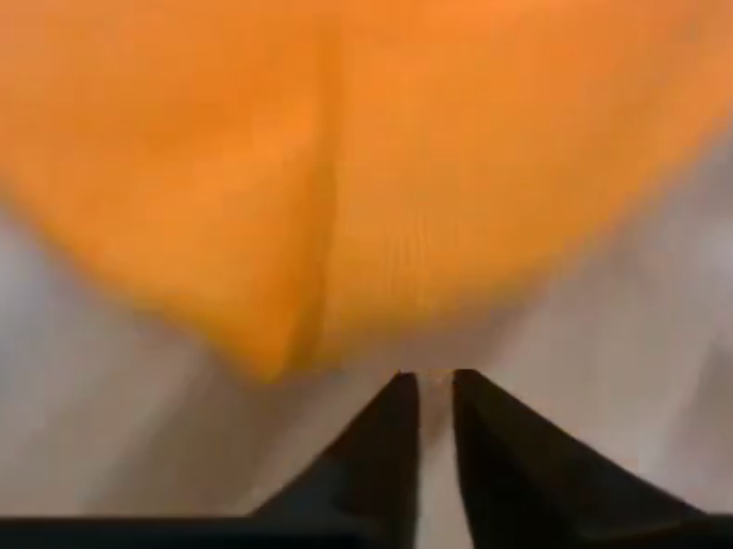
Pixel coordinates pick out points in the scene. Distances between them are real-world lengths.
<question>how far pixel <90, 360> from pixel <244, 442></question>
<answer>about 5.0 cm</answer>
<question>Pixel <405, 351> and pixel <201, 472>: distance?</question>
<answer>about 7.7 cm</answer>
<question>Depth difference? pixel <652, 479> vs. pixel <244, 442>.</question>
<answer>about 6.7 cm</answer>
